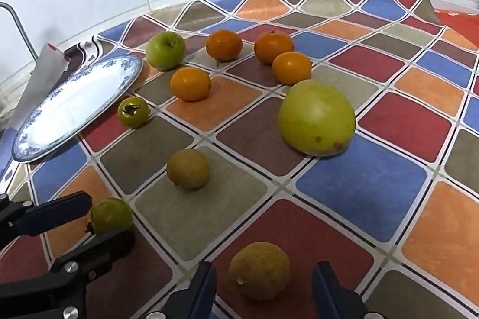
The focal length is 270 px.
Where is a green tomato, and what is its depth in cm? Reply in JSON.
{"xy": [112, 213], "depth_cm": 14.3}
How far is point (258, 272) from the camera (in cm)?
11.2
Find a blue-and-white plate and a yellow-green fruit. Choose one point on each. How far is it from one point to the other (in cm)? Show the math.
Blue-and-white plate: at (95, 86), depth ≈ 29.7 cm
Yellow-green fruit: at (316, 120), depth ≈ 14.6 cm
Gap in the image plane ≈ 28.9 cm
Depth gap = 29.7 − 14.6 = 15.1 cm
Distance = √(gap in the image plane² + depth gap²) = √(28.9² + 15.1²) = 32.6 cm
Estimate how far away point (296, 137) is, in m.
0.158
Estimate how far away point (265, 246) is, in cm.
12.0
